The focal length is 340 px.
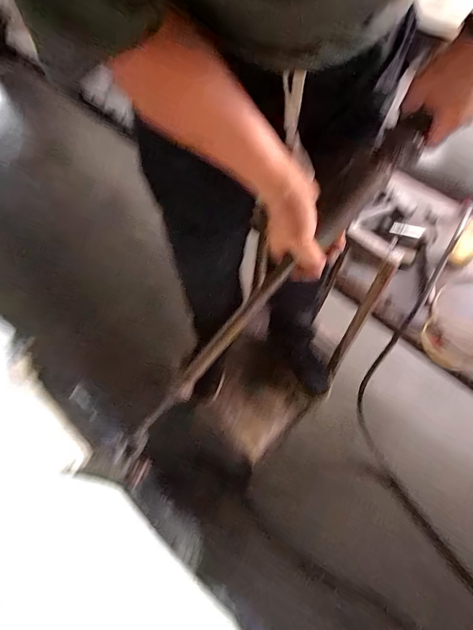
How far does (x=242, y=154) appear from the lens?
38.7 cm

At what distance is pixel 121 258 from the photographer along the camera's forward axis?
143.3cm

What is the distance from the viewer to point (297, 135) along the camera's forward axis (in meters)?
0.470

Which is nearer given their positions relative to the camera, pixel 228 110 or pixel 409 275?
pixel 228 110

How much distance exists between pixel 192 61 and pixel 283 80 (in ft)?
0.458

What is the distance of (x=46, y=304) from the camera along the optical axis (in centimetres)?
114.2

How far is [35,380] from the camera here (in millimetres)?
731

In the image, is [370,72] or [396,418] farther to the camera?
[396,418]

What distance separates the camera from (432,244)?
109.5 centimetres

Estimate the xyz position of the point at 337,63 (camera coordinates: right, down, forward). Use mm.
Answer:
(124, -310, 426)

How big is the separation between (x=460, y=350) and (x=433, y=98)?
2.618 ft

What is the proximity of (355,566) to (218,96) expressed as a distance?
151.0cm

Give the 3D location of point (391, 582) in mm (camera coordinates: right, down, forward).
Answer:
(543, 935, 1205)

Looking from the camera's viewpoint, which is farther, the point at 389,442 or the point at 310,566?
the point at 389,442

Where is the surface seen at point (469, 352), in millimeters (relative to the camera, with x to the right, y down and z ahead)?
(667, 106, 987)

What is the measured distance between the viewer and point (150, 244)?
4.875 ft

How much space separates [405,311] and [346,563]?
0.938 metres

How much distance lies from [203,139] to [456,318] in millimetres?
1007

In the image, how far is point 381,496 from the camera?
4.433 feet

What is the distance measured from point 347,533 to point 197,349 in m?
0.937

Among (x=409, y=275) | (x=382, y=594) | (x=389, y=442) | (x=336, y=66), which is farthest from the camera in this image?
(x=389, y=442)

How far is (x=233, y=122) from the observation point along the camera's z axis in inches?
14.81

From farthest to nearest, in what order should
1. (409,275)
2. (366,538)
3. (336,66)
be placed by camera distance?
(366,538) → (409,275) → (336,66)
